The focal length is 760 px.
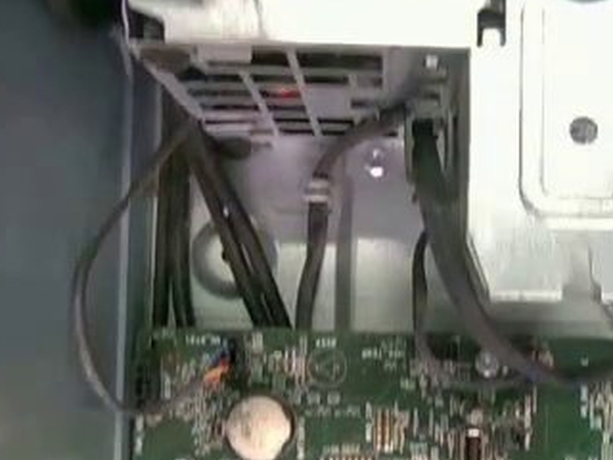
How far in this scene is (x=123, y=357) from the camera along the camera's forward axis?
0.787 feet

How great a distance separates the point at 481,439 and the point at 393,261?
67mm

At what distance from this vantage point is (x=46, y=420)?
19.1 cm

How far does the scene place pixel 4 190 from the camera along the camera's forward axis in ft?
0.573

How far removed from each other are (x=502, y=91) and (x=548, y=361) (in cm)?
10.6

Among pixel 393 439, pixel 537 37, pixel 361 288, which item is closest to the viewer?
pixel 537 37

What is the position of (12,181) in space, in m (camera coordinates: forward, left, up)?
(0.179, 0.065, 0.010)

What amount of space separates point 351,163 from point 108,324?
0.307ft

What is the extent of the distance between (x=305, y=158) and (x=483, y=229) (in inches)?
4.53

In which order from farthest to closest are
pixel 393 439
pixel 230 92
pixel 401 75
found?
pixel 393 439, pixel 230 92, pixel 401 75

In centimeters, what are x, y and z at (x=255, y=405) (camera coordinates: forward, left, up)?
(23.6, 1.6, -5.4)

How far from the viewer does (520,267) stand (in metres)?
0.156

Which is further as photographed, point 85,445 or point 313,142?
point 313,142

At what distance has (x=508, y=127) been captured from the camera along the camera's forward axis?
16.0 cm

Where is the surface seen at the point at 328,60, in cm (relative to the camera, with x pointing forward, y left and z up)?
(18.0, -0.6, 3.9)

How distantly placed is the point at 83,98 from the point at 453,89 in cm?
10.2

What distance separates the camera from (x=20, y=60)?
183mm

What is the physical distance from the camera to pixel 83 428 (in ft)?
0.700

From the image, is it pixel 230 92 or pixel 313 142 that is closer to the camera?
pixel 230 92

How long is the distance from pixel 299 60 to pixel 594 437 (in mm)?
148

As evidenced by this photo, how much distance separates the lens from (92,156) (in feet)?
0.729

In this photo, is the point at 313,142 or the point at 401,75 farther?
the point at 313,142

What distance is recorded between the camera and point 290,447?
0.239 metres
